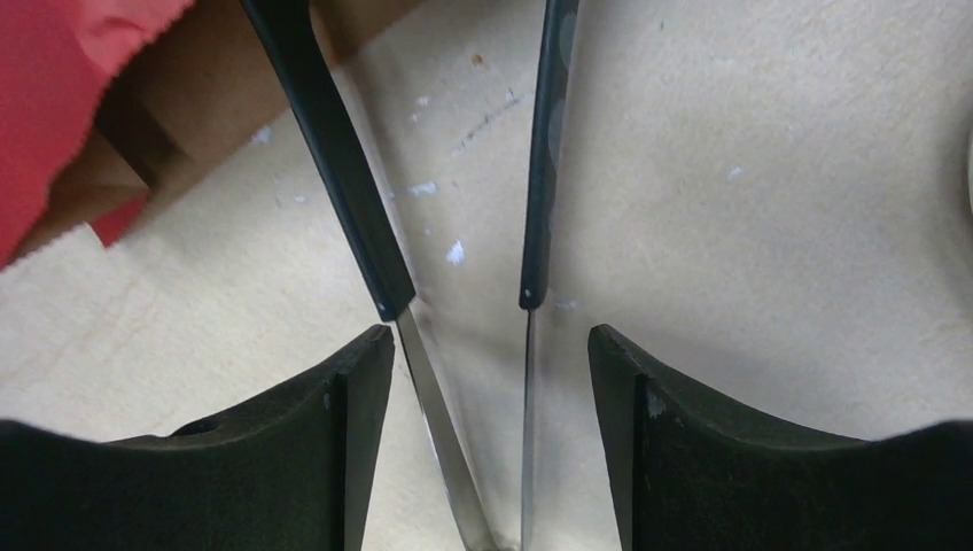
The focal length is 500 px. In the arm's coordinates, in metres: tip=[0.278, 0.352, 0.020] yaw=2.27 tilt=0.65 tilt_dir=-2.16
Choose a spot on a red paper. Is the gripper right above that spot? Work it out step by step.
Red paper: pixel (72, 40)
Spot straight below the gripper: (495, 326)
Gap right in the picture ≈ -0.059 m
Gap up in the picture ≈ 0.073 m
Picture right, in the arm's axes = (cos(yaw), sin(yaw)) = (cos(2.27), sin(2.27)) = (-0.644, 0.765)
Picture up, in the arm's axes = (-sin(yaw), cos(yaw)) = (-0.765, -0.644)
Move = gap right × picture right + gap up × picture up = -0.059 × (-0.644, 0.765) + 0.073 × (-0.765, -0.644) = (-0.018, -0.092) m
New position = tip + move = (0.278, 0.352) + (-0.018, -0.092) = (0.260, 0.260) m
Distance to move = √((-0.018)² + (-0.092)²) = 0.094 m
Lined up (within 0.02 m)? 0.094 ≥ 0.02, so no
